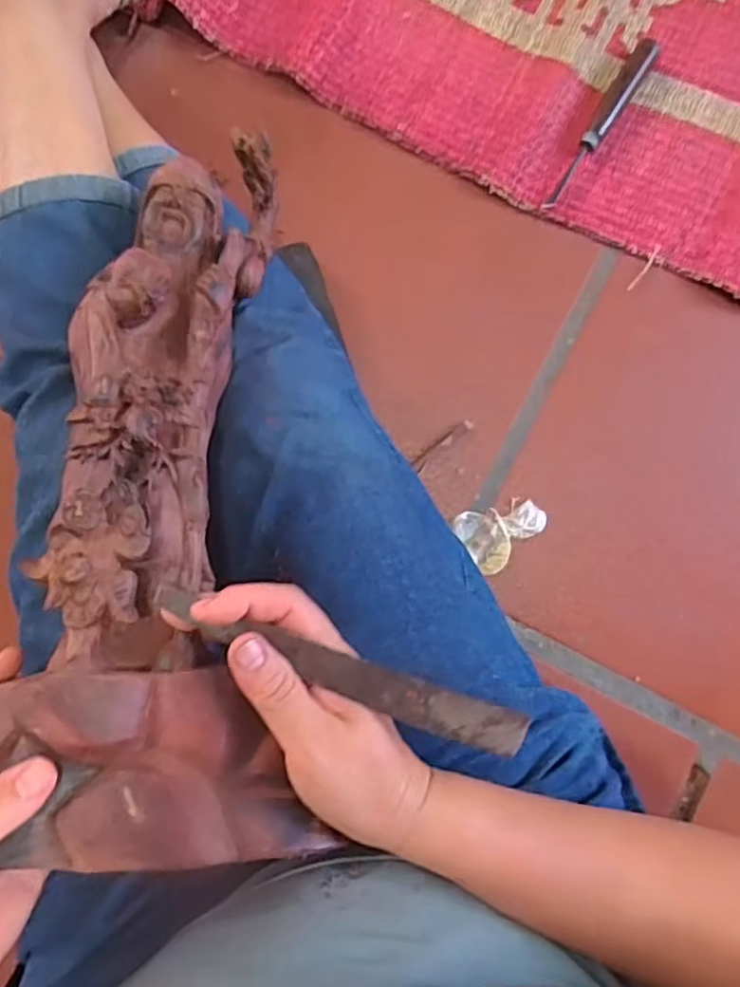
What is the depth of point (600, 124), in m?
0.578
